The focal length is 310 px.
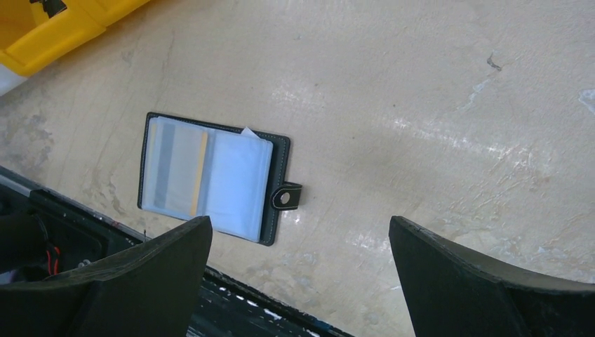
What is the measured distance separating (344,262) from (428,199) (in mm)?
92

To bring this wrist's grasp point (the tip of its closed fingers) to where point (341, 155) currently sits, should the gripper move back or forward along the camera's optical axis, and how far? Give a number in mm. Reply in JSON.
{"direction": "forward", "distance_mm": 117}

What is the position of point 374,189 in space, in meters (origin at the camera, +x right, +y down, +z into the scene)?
(0.061, 0.014, 0.260)

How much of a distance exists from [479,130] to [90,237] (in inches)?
15.99

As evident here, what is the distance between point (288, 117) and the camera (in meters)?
0.275

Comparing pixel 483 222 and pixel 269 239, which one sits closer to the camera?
pixel 483 222

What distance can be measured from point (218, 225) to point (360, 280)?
14.2cm

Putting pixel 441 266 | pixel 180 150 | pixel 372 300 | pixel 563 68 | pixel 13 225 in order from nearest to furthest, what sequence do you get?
pixel 441 266
pixel 563 68
pixel 372 300
pixel 180 150
pixel 13 225

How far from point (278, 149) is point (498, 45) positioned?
7.44 inches

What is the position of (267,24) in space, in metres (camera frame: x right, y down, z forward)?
(-0.032, -0.133, 0.272)

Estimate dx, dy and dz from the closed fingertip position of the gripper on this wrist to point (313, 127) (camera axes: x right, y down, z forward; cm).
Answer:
(1.1, -6.6, 12.1)

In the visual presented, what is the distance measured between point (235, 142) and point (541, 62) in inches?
9.78

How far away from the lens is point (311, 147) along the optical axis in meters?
0.272

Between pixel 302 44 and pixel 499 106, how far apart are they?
166 mm

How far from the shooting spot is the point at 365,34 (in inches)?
9.82

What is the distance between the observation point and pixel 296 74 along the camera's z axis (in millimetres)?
269

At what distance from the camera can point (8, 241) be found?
319 mm

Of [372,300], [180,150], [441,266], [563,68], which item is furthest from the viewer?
[180,150]

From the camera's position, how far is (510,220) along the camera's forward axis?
23.3 cm

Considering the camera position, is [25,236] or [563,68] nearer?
[563,68]

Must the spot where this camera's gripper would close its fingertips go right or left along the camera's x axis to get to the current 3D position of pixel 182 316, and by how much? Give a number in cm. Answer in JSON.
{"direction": "left", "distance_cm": 4.3}

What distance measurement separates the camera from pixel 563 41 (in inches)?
8.38

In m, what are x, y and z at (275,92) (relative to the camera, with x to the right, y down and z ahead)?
(-0.025, -0.073, 0.276)

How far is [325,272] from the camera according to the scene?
280 millimetres

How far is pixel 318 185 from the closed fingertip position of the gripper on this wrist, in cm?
12.7

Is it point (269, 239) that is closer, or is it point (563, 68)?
point (563, 68)

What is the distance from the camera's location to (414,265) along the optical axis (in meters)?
0.116
